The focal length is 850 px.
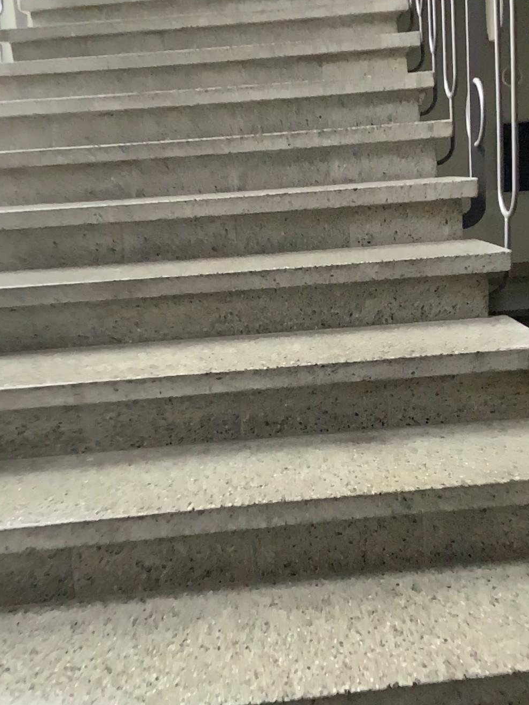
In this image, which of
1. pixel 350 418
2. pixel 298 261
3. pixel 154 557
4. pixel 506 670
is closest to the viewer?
pixel 506 670

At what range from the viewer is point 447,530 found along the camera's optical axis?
1509 millimetres

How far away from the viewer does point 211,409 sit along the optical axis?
5.82 feet

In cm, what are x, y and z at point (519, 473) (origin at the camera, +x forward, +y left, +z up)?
(148, -44, -21)

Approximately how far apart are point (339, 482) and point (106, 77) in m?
2.05

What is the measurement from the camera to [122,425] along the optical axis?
69.5 inches

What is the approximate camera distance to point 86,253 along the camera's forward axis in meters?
2.27

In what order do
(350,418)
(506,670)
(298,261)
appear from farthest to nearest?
(298,261) → (350,418) → (506,670)

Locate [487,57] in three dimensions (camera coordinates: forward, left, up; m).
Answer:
(2.11, -0.56, 0.74)

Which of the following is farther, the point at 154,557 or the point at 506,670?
the point at 154,557

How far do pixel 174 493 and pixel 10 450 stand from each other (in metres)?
0.42

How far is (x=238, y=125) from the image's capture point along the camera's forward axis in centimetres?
269

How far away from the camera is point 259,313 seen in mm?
2017

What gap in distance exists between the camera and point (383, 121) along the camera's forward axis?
2637 millimetres

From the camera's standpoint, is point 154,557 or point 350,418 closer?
point 154,557

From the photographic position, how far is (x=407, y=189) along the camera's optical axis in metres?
2.26

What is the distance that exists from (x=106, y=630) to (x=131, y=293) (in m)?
0.86

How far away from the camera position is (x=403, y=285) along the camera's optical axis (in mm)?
1993

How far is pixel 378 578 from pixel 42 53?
8.25 feet

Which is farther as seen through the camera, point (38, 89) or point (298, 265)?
point (38, 89)

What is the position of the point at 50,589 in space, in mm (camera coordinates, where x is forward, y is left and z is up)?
(1490, 365, -405)

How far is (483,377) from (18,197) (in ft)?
4.76

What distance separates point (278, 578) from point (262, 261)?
778 millimetres
